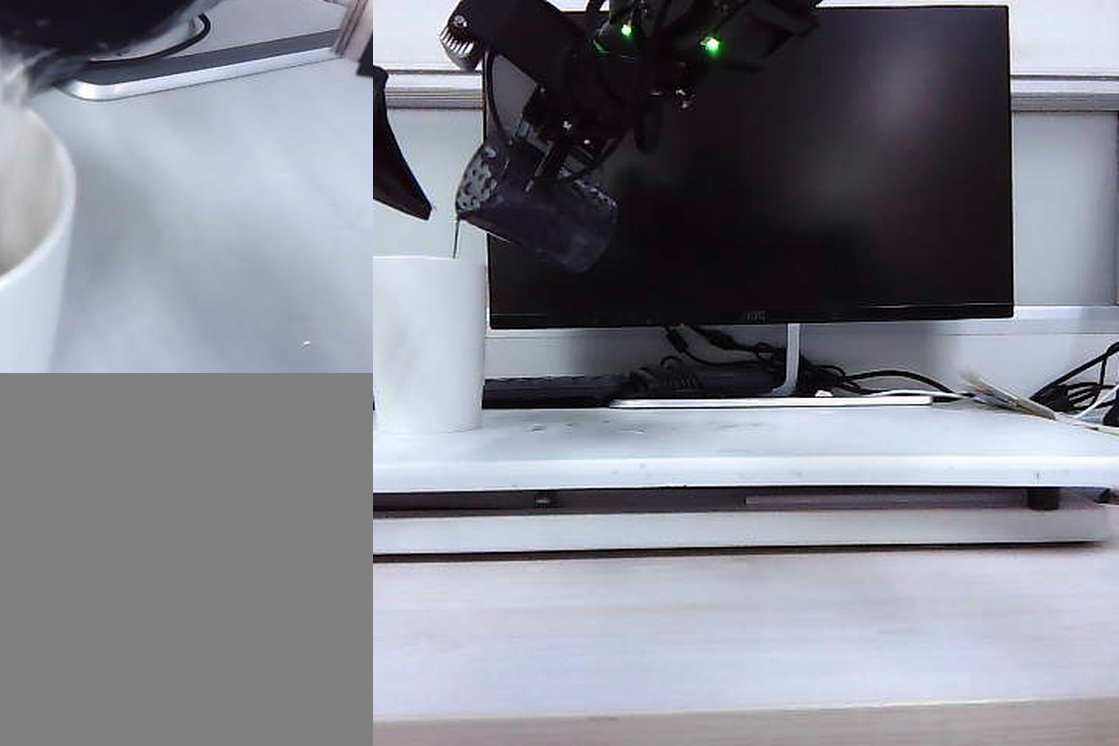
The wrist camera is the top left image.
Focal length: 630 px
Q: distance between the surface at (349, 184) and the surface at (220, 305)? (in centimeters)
11.4cm
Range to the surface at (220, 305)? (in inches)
11.5in
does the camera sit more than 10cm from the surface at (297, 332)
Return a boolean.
true
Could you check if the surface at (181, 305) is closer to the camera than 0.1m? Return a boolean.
false
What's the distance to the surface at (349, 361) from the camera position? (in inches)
11.1in
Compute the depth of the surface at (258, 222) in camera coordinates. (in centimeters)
32.9cm
